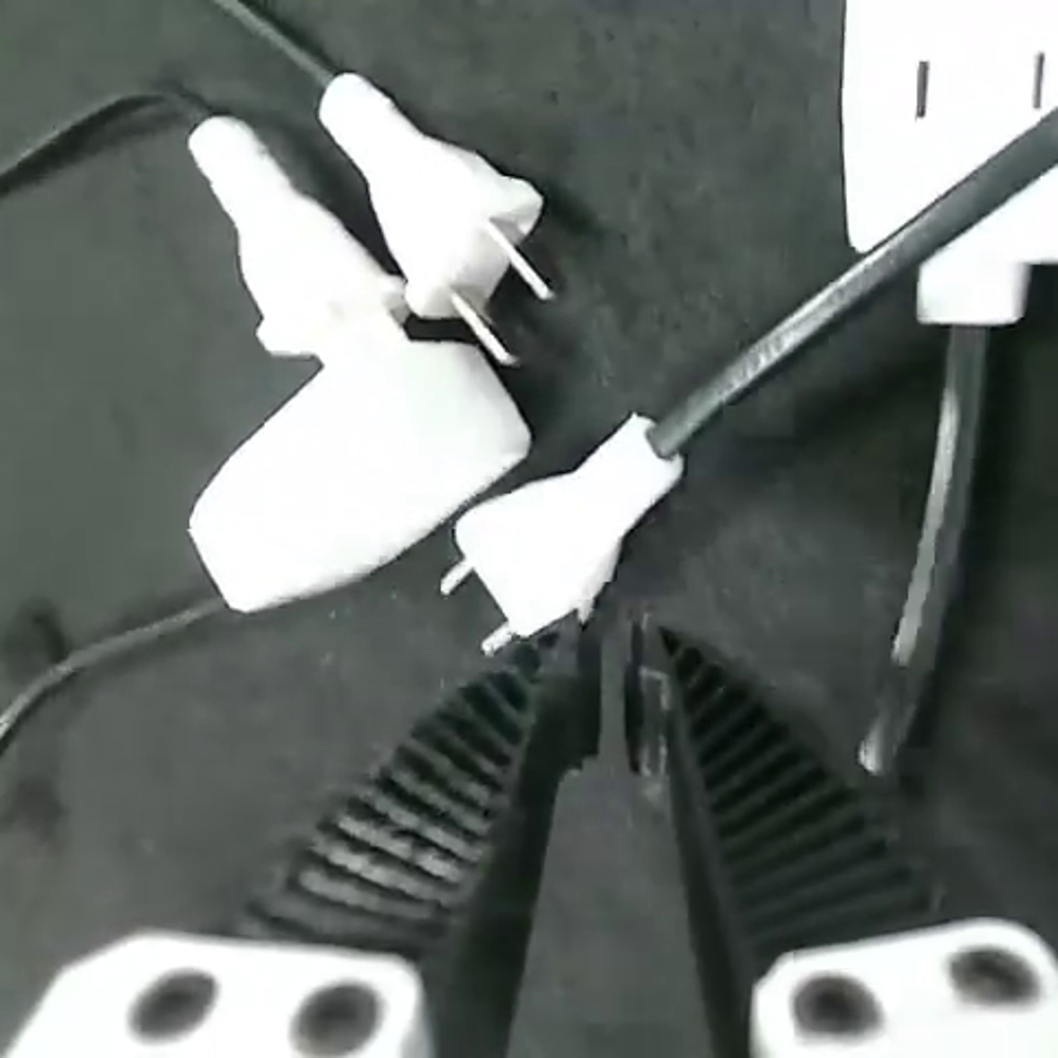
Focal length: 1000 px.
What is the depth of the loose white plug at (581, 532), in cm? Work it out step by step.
Real span ≈ 3.5 cm
Edge pixels: (486, 587), (683, 474)
Span in the image = √((683 − 486)² + (587 − 474)²) = 227 px
Distance = focal length × real span ÷ span in the image = 1000 × 3.5 ÷ 227 = 15.4 cm
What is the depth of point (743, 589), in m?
0.15
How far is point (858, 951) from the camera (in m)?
0.08
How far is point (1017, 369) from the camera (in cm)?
13.0
